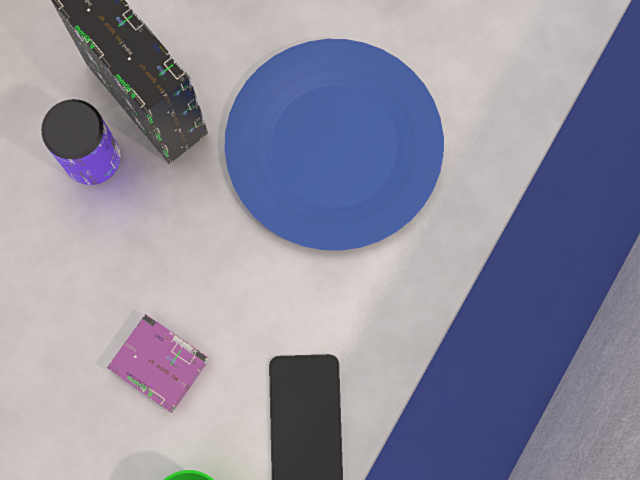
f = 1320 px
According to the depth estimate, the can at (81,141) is 138 cm from the camera.
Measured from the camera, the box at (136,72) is 131 cm away.
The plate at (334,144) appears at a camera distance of 150 cm.
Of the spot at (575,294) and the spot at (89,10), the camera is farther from the spot at (575,294).
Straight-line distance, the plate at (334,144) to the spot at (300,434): 33 cm.
